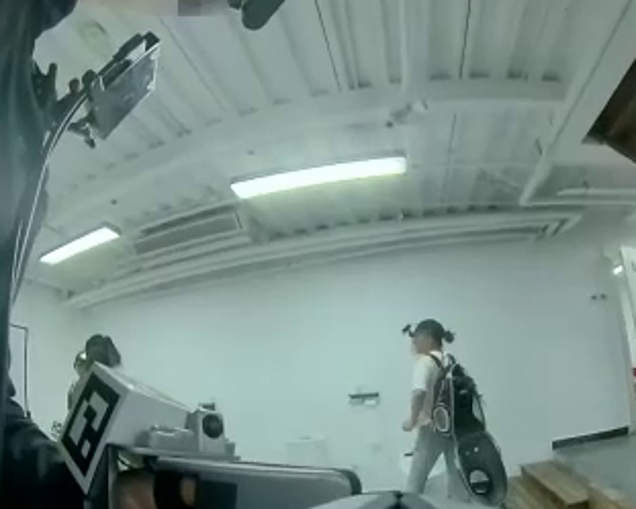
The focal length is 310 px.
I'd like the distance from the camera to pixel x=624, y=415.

185.5 cm

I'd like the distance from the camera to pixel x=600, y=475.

120.1 cm

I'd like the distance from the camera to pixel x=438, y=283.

303.0 cm

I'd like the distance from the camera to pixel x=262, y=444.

295.5 cm

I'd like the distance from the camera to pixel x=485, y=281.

289.0 cm

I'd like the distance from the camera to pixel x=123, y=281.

374.3 cm

